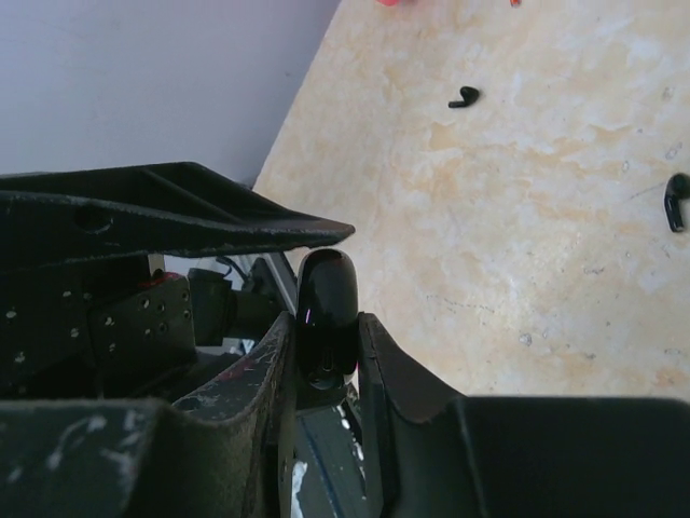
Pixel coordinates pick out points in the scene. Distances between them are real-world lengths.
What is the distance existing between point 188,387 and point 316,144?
0.455m

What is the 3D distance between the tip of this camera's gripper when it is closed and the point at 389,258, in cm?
27.8

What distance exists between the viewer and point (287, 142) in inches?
25.40

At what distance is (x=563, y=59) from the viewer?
1.020ft

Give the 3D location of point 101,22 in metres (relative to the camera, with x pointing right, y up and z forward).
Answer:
(-0.322, 0.319, 0.554)

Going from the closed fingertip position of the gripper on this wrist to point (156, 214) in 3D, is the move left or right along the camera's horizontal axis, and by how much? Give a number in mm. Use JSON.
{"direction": "left", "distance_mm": 52}

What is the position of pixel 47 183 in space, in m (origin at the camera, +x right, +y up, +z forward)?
(-0.086, 0.023, 0.121)

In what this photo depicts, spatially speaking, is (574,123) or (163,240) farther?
(574,123)

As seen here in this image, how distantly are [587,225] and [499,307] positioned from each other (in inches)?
3.27

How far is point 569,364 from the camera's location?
0.270 meters

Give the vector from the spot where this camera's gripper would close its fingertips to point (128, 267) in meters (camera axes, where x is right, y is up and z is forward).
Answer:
(-0.086, 0.018, 0.026)

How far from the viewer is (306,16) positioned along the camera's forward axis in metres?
0.651

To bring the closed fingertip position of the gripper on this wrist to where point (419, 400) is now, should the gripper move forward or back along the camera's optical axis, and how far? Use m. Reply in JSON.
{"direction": "back", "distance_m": 0.075}

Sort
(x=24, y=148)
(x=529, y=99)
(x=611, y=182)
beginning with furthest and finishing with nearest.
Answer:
(x=24, y=148)
(x=529, y=99)
(x=611, y=182)

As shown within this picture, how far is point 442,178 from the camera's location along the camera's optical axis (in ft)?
1.262

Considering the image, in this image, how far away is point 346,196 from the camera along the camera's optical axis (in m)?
0.498

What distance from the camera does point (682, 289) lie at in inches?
9.10

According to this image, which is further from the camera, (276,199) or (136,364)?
(276,199)

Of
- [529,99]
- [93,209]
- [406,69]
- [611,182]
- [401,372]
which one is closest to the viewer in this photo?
[401,372]

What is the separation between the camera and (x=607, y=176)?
0.893 ft

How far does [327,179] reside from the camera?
539 mm

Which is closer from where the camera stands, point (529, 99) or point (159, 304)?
point (159, 304)

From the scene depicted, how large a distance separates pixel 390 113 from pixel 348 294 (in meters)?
0.370

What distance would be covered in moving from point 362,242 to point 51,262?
360mm

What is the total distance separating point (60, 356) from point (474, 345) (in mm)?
274

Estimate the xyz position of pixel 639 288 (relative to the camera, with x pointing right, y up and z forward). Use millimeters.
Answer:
(175, -15, 247)

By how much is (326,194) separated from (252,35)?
0.304 metres
